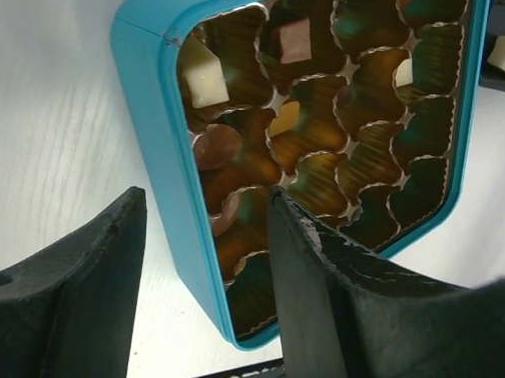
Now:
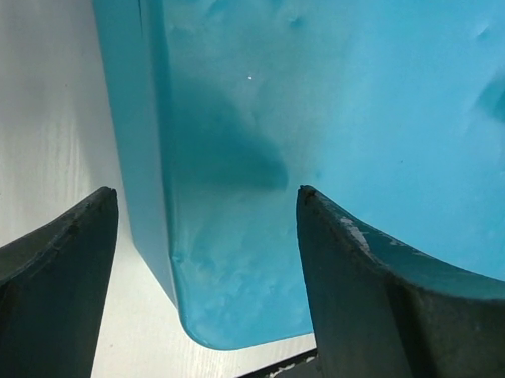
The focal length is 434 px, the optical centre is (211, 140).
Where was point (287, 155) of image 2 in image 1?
moved
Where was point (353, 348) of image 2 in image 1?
on the gripper
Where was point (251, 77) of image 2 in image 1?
moved
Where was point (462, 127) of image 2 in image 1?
moved
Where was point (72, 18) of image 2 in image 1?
hidden
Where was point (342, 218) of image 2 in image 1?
on the gripper
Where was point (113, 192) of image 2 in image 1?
on the gripper
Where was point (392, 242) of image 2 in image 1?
on the gripper
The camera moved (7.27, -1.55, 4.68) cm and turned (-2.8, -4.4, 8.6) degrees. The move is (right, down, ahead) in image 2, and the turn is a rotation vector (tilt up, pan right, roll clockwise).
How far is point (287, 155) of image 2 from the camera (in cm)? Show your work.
Same point in image 1: it moved, so can't triangulate
Depth by eye ≈ 14.0 cm
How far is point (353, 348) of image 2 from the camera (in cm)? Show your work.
Same point in image 1: it moves with the camera, so can't triangulate
Depth by eye ≈ 8.9 cm
